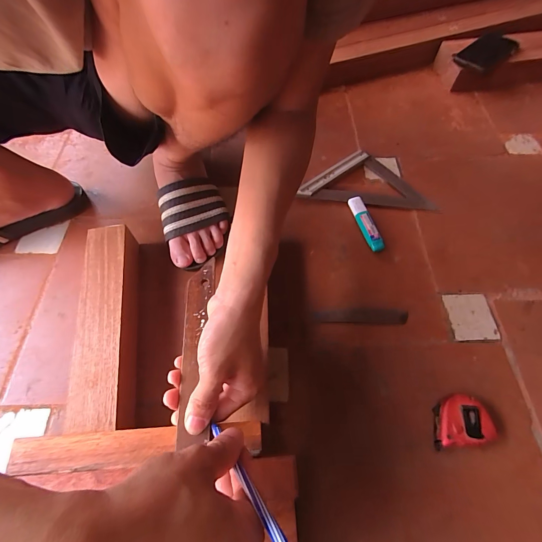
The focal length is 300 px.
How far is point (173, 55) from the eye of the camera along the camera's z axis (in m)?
0.160

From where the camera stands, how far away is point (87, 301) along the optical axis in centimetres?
39.7

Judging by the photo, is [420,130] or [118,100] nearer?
[118,100]

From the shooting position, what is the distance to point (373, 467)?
1.163 feet

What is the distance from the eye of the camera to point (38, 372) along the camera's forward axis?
408 mm

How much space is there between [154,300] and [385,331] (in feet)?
1.106

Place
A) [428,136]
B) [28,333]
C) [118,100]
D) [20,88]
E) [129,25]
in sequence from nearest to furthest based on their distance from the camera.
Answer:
1. [129,25]
2. [118,100]
3. [20,88]
4. [28,333]
5. [428,136]

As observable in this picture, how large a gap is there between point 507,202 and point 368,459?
0.508m

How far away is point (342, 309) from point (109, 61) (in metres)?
0.391

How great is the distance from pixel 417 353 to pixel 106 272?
445 millimetres

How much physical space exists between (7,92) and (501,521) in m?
0.759

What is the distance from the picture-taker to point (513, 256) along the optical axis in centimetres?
49.6

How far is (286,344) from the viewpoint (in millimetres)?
428

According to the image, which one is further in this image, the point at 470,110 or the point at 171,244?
the point at 470,110

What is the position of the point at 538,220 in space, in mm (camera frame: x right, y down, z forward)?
(464, -88, 524)

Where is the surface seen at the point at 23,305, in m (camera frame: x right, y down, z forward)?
(-0.374, 0.053, 0.455)

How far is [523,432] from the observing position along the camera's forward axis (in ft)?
1.227

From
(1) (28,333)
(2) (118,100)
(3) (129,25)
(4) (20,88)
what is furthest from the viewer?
(1) (28,333)

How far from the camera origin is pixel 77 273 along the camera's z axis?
48.4 cm

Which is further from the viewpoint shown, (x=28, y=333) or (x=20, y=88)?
(x=28, y=333)

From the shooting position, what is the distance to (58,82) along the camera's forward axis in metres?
0.366

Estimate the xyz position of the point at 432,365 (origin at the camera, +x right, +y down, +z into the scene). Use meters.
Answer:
(0.219, 0.128, 0.409)

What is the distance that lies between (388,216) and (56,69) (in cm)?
48.6
